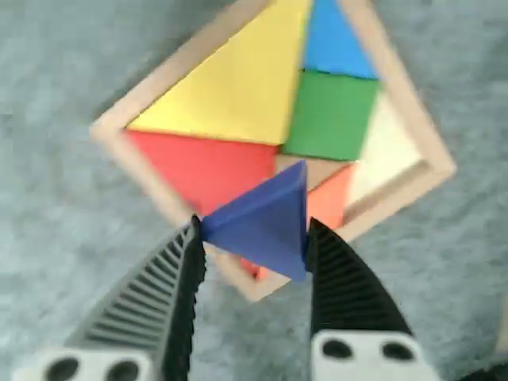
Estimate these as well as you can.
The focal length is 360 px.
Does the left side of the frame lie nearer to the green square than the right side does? no
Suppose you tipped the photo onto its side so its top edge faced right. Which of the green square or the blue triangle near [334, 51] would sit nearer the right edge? the blue triangle
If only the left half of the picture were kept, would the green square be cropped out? yes
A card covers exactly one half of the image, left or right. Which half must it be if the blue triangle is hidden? right
